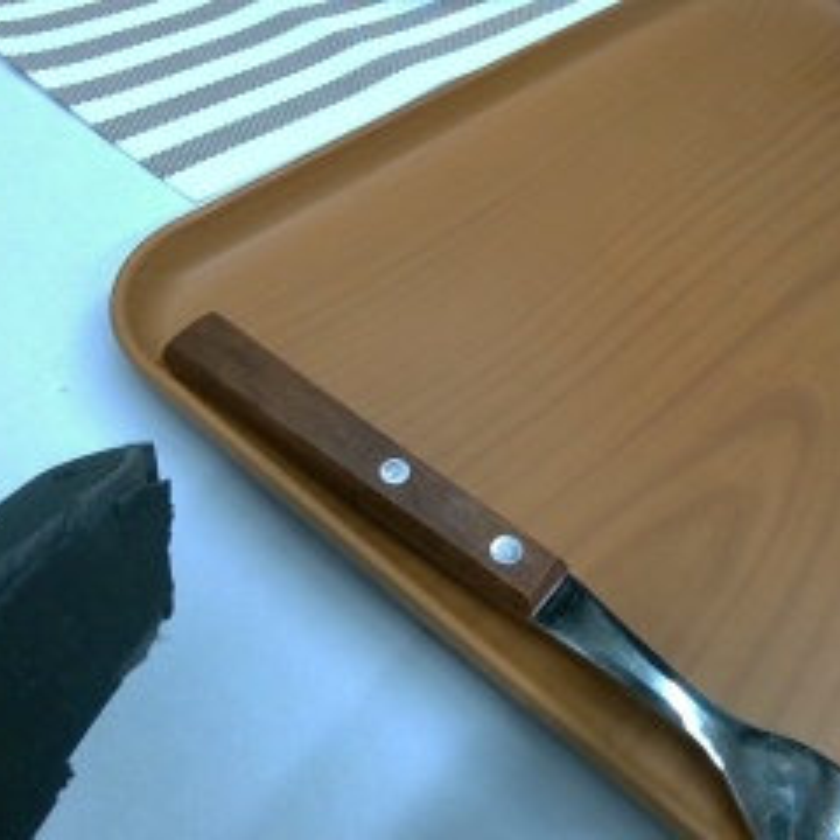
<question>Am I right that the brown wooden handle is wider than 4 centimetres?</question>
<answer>No.</answer>
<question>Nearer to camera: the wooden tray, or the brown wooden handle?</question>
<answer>The brown wooden handle.</answer>
